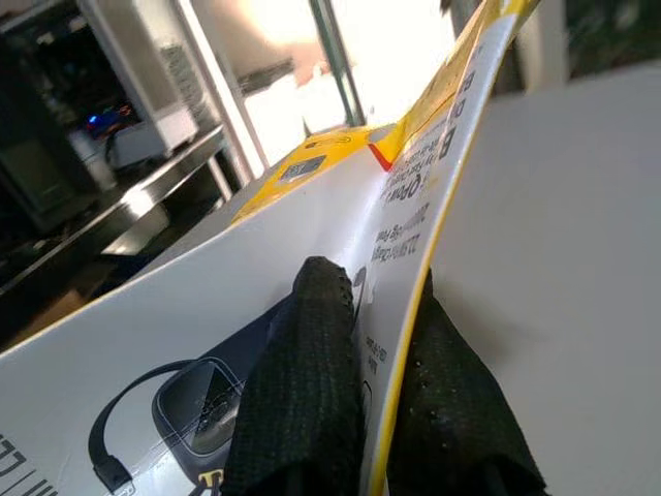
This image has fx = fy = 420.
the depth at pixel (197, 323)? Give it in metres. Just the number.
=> 0.105
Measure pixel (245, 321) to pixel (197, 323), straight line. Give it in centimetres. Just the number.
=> 1.3
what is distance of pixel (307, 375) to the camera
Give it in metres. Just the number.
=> 0.060
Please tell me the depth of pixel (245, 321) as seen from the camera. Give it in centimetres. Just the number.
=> 11.2
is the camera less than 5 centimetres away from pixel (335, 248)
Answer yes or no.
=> No
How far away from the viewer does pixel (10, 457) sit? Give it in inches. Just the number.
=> 3.5
